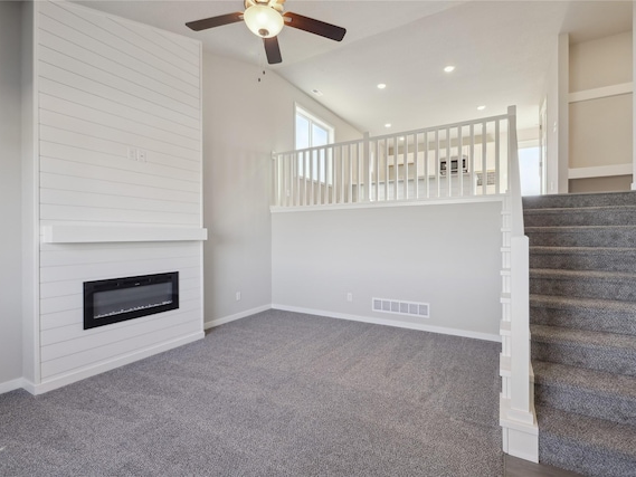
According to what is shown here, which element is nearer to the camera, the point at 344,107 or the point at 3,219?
the point at 3,219

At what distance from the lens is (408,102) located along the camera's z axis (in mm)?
6060

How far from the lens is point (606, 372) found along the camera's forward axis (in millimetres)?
1749

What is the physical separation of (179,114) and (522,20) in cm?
421

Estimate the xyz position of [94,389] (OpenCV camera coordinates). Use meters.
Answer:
(-1.72, 1.17, 2.50)

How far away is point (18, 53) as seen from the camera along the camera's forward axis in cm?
258

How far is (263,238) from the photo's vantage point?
486 centimetres

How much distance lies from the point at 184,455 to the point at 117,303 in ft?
5.74

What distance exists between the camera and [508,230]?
266 cm

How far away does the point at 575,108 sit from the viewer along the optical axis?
14.6 ft

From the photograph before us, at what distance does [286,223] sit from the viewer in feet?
16.1

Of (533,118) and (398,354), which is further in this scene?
(533,118)

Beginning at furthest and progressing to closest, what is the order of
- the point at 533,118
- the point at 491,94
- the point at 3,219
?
1. the point at 533,118
2. the point at 491,94
3. the point at 3,219

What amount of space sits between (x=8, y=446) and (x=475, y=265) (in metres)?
4.04

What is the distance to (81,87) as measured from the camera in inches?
106

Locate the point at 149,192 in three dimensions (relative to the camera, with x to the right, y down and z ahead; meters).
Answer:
(-1.65, -0.45, 3.16)

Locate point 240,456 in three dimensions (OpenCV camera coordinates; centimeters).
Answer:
(-41, 117, 170)

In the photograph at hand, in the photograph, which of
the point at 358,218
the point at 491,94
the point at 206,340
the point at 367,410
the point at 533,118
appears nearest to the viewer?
the point at 367,410

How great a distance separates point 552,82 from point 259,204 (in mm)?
4809

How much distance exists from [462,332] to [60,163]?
13.8 feet

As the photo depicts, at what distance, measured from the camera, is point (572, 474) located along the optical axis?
4.80 ft

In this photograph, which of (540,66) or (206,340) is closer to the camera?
(206,340)

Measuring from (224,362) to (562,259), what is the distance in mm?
3105
